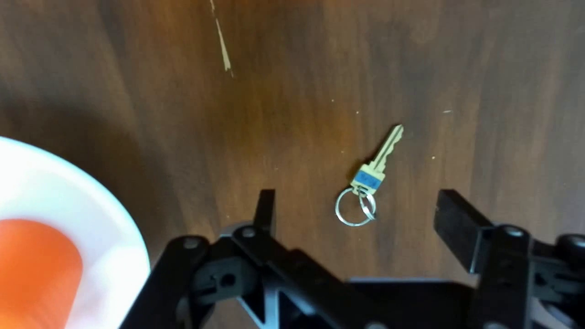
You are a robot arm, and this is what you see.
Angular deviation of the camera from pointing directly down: 25°
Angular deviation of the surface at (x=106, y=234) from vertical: 51°
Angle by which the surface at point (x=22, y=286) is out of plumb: 7°
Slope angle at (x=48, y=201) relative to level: 9°
